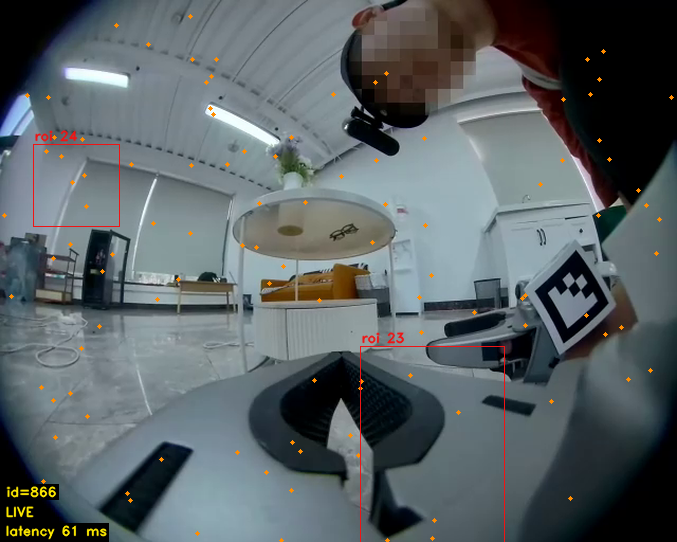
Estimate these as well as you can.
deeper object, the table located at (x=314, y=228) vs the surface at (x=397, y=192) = surface at (x=397, y=192)
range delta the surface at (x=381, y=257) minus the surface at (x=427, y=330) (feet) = 4.0
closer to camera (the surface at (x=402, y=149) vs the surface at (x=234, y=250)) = surface at (x=402, y=149)
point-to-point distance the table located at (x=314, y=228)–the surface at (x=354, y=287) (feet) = 4.3
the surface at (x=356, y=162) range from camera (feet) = 8.0
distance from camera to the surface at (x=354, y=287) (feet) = 5.8
